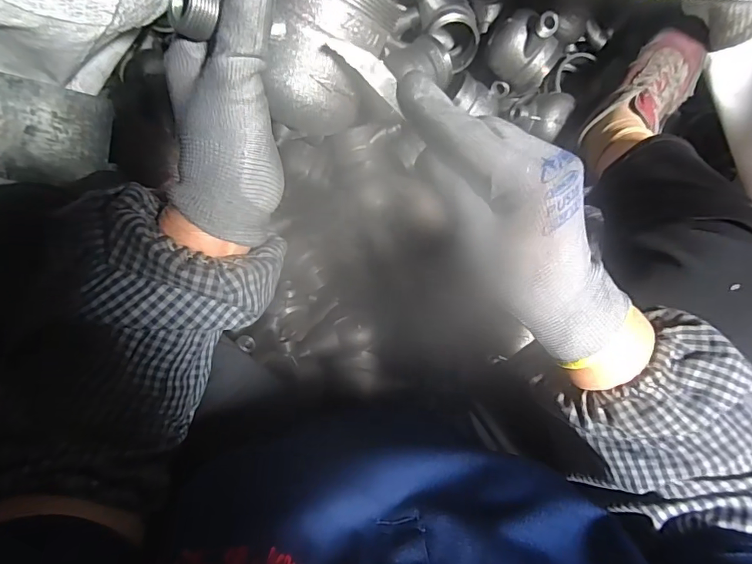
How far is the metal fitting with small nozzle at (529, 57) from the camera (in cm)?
60.8
